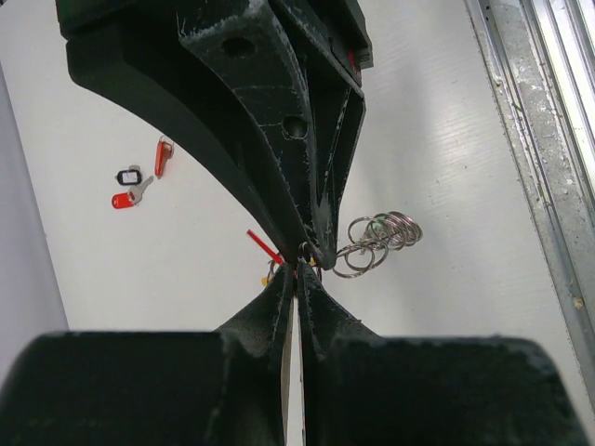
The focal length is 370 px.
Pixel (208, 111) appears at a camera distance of 0.113 m.
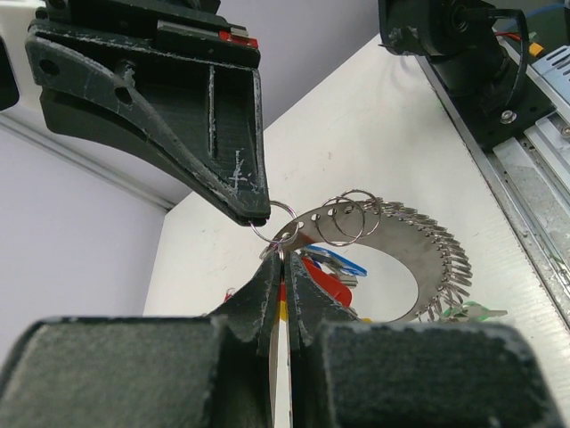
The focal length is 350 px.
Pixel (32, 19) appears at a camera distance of 0.158 m.
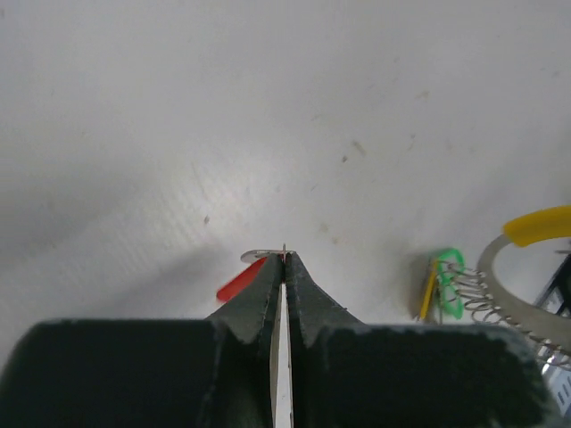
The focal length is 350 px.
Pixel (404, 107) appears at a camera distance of 0.284 m.
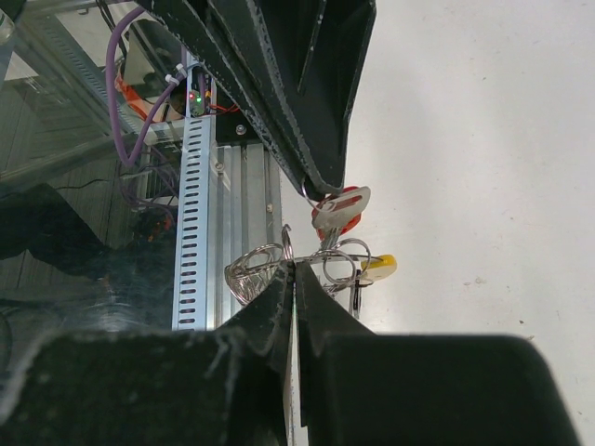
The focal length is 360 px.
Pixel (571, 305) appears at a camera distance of 0.354 m.
